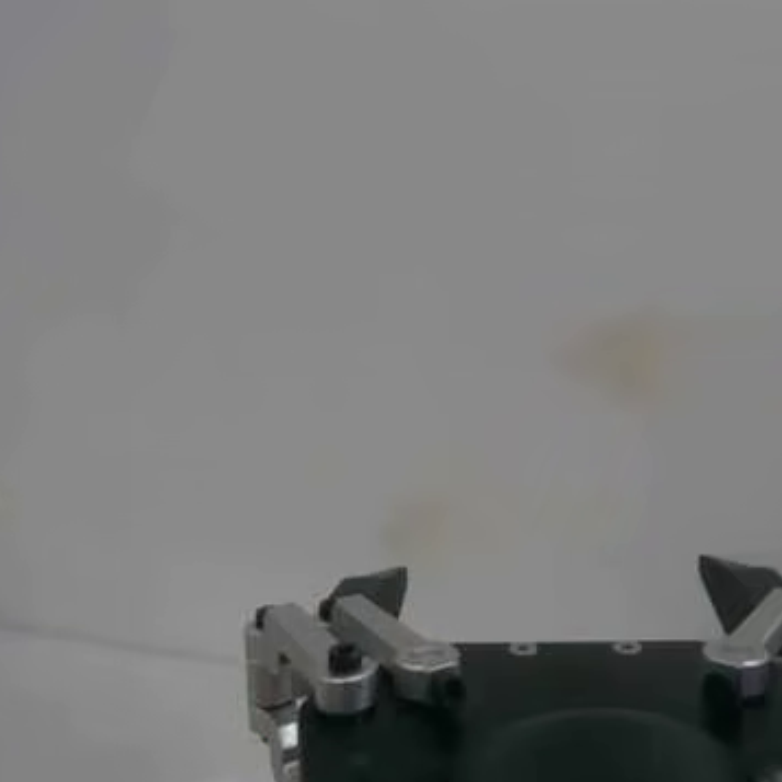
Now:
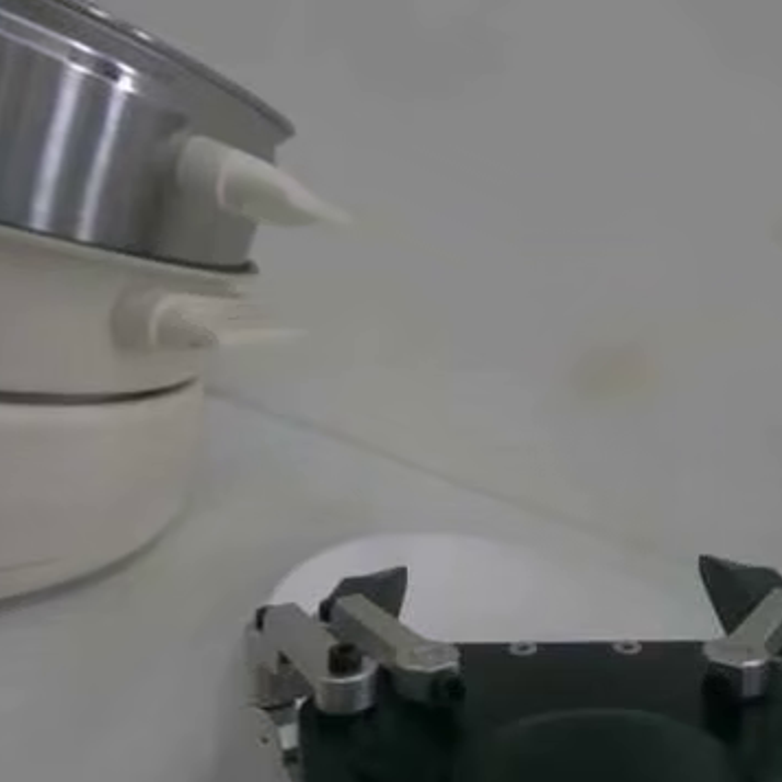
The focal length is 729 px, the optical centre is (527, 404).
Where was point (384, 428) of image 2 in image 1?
[181, 626]
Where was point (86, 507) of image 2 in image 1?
out of view
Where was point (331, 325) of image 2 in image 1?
[105, 528]
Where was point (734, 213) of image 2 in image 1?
[505, 347]
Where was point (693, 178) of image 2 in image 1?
[457, 320]
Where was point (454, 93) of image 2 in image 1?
[198, 272]
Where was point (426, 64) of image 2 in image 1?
[163, 247]
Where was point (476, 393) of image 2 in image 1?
[275, 571]
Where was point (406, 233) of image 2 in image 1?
[171, 420]
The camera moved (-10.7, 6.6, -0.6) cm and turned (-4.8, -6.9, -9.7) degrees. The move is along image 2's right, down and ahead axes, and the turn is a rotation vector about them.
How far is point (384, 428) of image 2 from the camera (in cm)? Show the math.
In image 1: (181, 626)
Lens distortion: small
With the camera's turn undone = (181, 626) rotated by (4.8, 6.9, 9.7) degrees = (263, 502)
Disparity in x = 263 - 384 = -121 px
Pixels from centre = 263 - 527 = -264 px
Depth = (focal length · move right - pixels from centre · move ahead) / disparity = (729 · (-10.7) - (-264) · (-0.6)) / (-121) = (-7800.3 - 158.4) / (-121) = -7958.7 / (-121) = 65.8 cm
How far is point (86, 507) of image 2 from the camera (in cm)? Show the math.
In image 1: out of view, so can't triangulate
Depth by eye ≈ 29.6 cm
